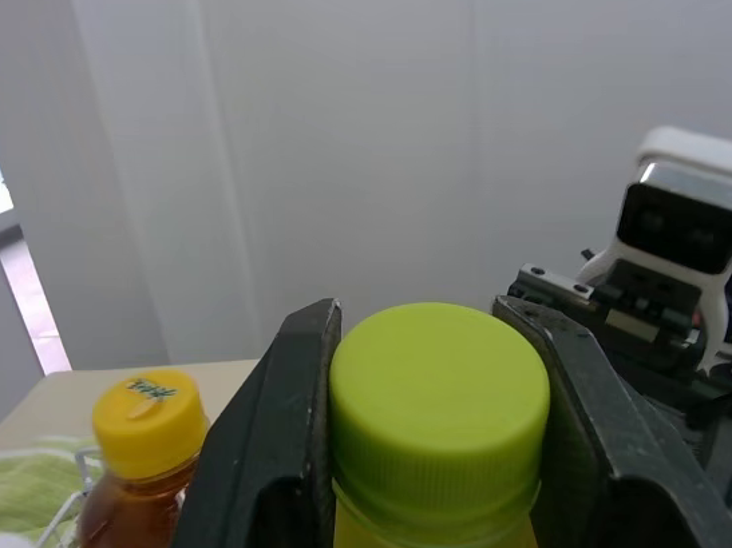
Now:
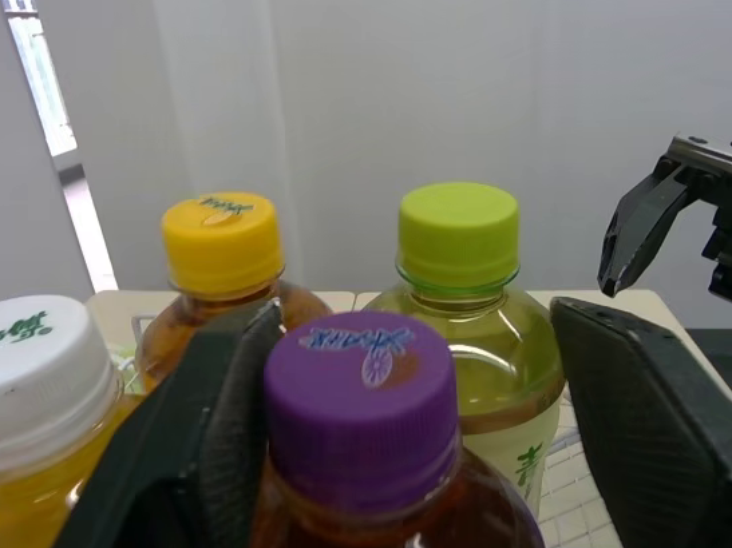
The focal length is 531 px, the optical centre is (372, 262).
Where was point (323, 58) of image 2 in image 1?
[262, 114]
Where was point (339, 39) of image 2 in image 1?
[277, 96]
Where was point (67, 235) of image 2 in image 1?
[6, 301]
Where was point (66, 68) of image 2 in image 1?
out of view
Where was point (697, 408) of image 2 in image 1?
on the gripper
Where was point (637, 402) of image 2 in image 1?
on the gripper
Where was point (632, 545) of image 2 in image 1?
on the gripper
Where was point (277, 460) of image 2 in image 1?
on the gripper
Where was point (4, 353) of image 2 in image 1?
out of view
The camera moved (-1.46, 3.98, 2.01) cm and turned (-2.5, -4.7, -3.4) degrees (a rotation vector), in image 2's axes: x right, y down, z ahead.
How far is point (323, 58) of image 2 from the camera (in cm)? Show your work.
Match in image 1: (262, 114)
Lens distortion: small
With the camera's turn undone = (262, 114) rotated by (2.5, 4.7, 3.4) degrees = (315, 86)
Parallax in y = 86 - 58 = 28 px
Pixels from centre = 86 - 262 = -176 px
Depth = (focal length × move down - pixels from centre × move ahead) / parallax = (531 × 3.98 - (-176) × 2.01) / 28 = (2113.38 - (-353.76)) / 28 = 2467.14 / 28 = 88.1 cm
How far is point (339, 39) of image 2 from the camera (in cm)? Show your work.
Match in image 1: (277, 96)
Lens distortion: small
With the camera's turn undone = (277, 96) rotated by (2.5, 4.7, 3.4) degrees = (331, 68)
Parallax in y = 68 - 39 = 29 px
Pixels from centre = 68 - 262 = -194 px
Depth = (focal length × move down - pixels from centre × move ahead) / parallax = (531 × 3.98 - (-194) × 2.01) / 29 = (2113.38 - (-389.94)) / 29 = 2503.32 / 29 = 86.3 cm
